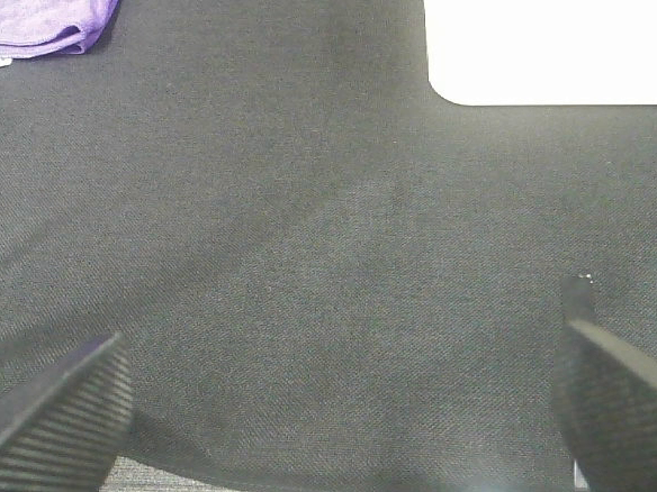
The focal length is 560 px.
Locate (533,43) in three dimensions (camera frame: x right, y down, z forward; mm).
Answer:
(157, -155, 425)

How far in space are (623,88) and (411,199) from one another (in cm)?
18.9

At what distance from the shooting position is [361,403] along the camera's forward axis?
0.31m

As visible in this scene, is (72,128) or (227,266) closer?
(227,266)

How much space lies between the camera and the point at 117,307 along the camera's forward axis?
34.9 cm

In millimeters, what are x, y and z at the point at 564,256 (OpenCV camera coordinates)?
(149, 7, 355)

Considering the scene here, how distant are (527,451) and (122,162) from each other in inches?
12.67

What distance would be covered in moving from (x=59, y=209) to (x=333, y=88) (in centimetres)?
21.9

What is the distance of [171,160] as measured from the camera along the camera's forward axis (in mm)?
408

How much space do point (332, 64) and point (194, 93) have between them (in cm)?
11.3

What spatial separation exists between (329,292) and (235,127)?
15.7cm

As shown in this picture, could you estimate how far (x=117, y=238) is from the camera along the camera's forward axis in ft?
1.23

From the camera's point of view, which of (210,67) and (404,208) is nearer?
(404,208)

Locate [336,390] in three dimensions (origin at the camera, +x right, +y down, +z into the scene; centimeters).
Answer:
(0.5, 8.0, 31.7)

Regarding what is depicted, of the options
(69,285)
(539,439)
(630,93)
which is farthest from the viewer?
(630,93)

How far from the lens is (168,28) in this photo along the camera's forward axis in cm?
48.5

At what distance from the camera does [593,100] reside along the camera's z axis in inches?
16.70

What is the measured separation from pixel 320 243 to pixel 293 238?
0.02m

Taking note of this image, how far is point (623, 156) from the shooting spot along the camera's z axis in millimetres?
395

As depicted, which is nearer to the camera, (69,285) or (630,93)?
(69,285)

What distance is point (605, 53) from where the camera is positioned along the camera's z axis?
0.41 m

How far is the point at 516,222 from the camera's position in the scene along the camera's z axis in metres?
0.37

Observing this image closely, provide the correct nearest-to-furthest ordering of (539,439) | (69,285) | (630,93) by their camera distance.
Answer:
1. (539,439)
2. (69,285)
3. (630,93)
